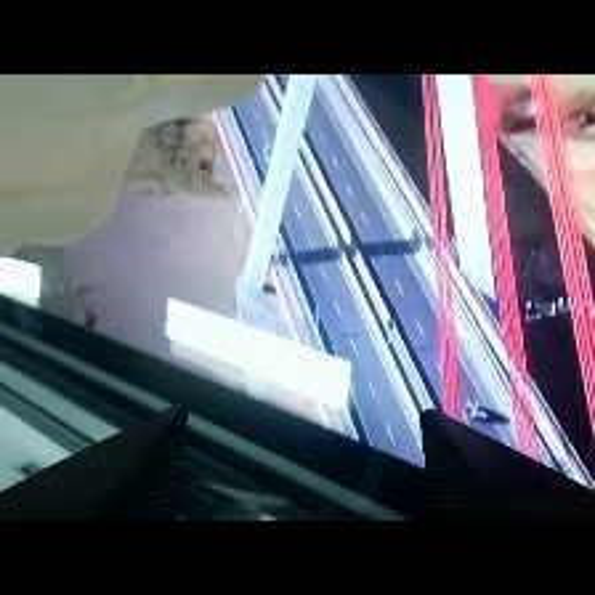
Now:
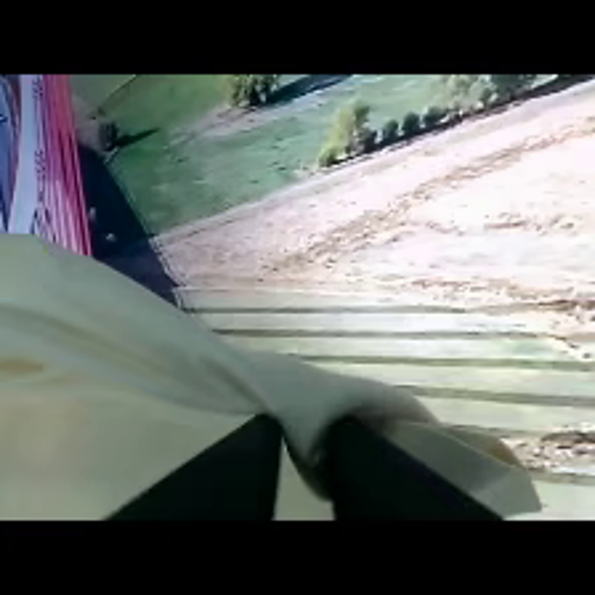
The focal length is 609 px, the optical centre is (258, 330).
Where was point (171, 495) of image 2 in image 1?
on the gripper
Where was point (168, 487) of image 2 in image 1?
on the gripper
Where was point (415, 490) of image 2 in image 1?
on the gripper
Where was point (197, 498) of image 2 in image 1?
on the gripper
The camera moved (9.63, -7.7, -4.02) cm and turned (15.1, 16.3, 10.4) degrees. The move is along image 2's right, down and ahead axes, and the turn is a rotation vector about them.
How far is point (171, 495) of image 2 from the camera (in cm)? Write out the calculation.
Same point in image 1: it moves with the camera, so can't triangulate
Depth by eye: about 10.8 cm
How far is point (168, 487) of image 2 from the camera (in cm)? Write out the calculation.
Same point in image 1: it moves with the camera, so can't triangulate
Depth by eye: about 11.1 cm
